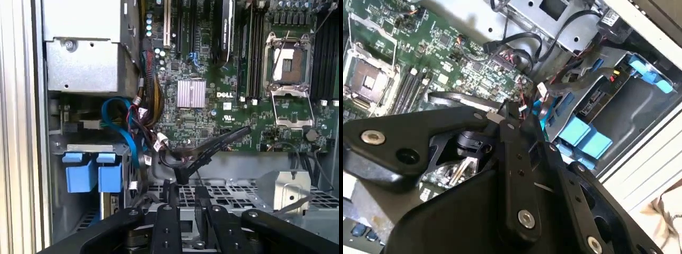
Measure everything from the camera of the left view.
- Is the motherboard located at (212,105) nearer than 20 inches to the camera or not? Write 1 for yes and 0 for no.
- 1
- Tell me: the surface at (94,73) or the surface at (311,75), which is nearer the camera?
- The surface at (94,73)
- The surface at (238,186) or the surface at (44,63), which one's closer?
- The surface at (44,63)
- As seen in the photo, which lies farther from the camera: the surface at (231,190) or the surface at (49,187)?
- The surface at (231,190)
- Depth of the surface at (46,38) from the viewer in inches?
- Approximately 7.0 inches
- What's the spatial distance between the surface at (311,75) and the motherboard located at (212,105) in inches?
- Approximately 6.8 inches
